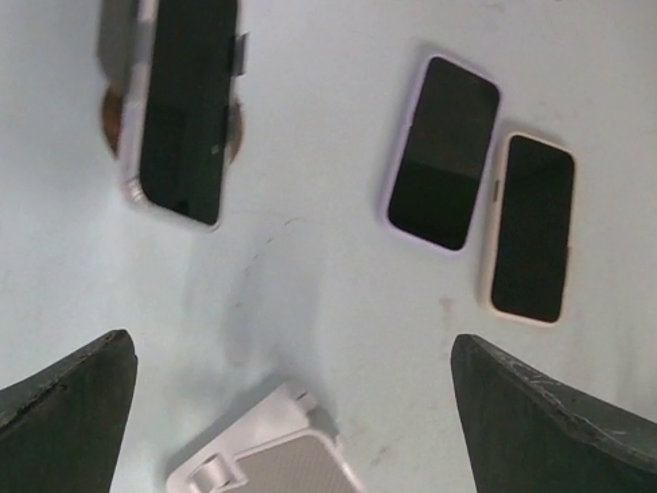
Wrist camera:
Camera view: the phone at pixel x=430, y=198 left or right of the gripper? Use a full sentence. Relative to the gripper, the phone at pixel x=430, y=198 is on the right.
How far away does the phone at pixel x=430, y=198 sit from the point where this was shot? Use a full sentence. The phone at pixel x=430, y=198 is at a depth of 43.4 cm.
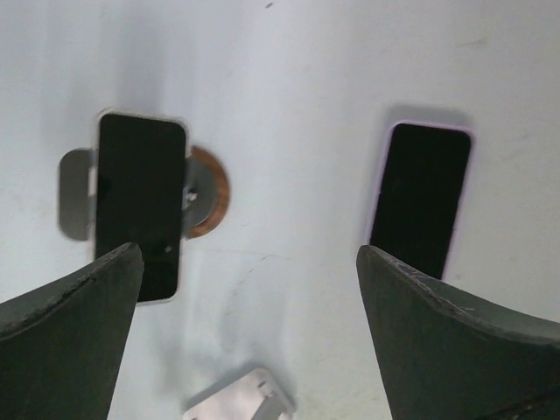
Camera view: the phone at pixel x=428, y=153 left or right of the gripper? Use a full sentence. Relative to the gripper, the phone at pixel x=428, y=153 is on the right.
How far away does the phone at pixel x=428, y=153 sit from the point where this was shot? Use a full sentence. The phone at pixel x=428, y=153 is at a depth of 33.2 cm.
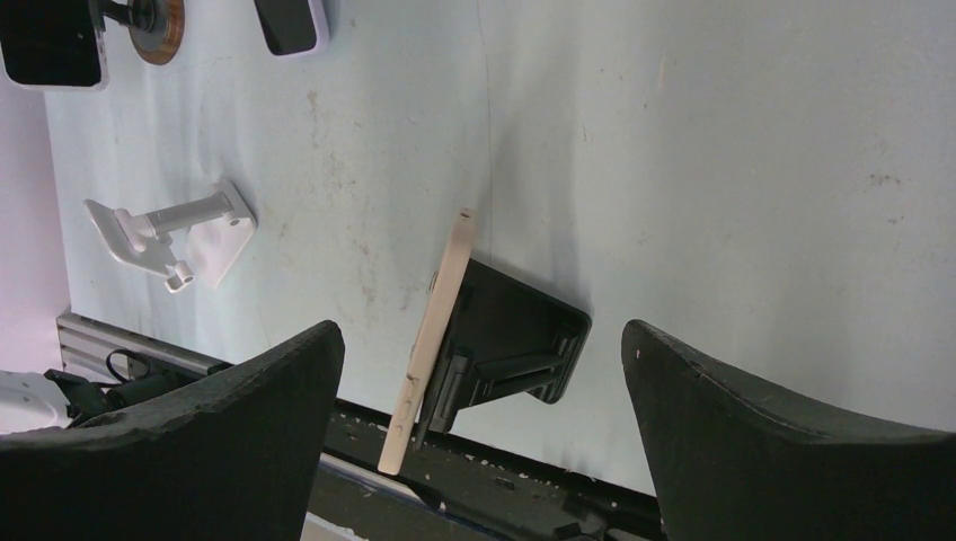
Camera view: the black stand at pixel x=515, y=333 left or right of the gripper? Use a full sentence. Relative to the gripper, the black stand at pixel x=515, y=333 is on the right.
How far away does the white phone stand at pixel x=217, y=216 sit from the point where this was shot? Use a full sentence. The white phone stand at pixel x=217, y=216 is at a depth of 44.6 cm.
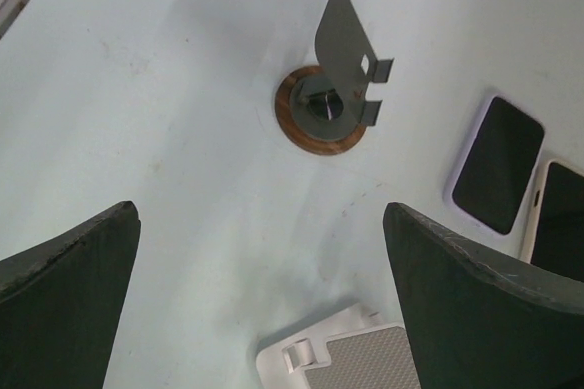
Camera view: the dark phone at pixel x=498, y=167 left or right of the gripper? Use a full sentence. Relative to the gripper, the dark phone at pixel x=498, y=167 is on the right.
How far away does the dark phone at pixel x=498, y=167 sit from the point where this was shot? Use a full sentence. The dark phone at pixel x=498, y=167 is at a depth of 43.6 cm.
